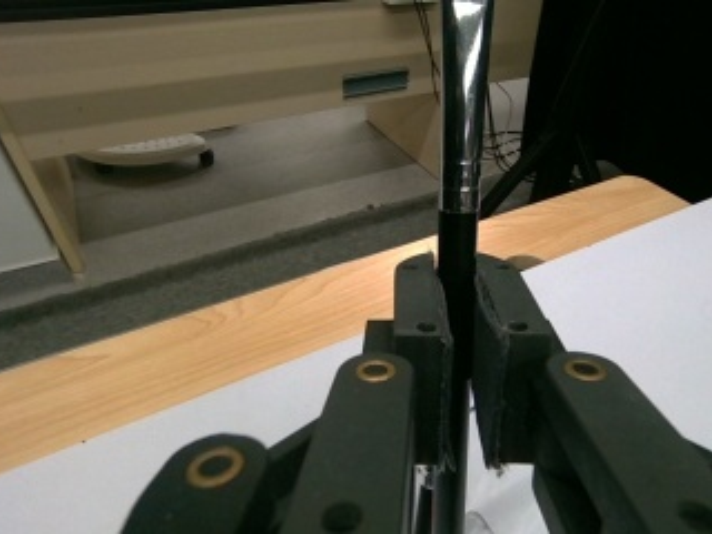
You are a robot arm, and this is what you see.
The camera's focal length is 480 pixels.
Question: Distance to the spot at 170,27 exceeds distance to the spot at 479,283 by how much?
Options: 1.017 m | 2.083 m
Answer: 1.017 m

Question: Camera distance of the spot at 241,388?
Options: 0.308 m | 0.179 m | 0.528 m | 0.105 m
Answer: 0.308 m

Question: Looking at this photo, what's the depth of the spot at 268,319?
Options: 0.806 m | 0.379 m
Answer: 0.379 m

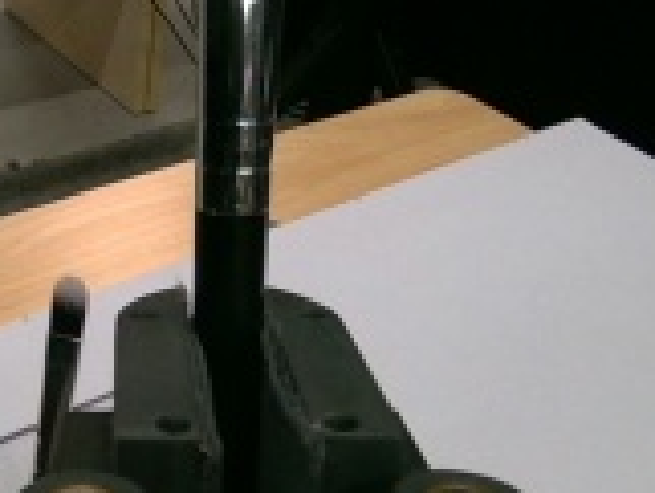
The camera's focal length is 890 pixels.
Question: Distance to the spot at 311,79 exceeds distance to the spot at 380,169 by how much?
Options: 2.057 m | 0.483 m | 0.997 m | 4.244 m
Answer: 0.997 m

Question: Camera distance of the spot at 75,30?
Options: 1.164 m | 0.732 m | 0.461 m | 1.850 m
Answer: 1.850 m

Question: Looking at this photo, what's the depth of the spot at 461,156?
Options: 0.137 m | 0.286 m | 0.596 m | 1.245 m
Answer: 0.596 m

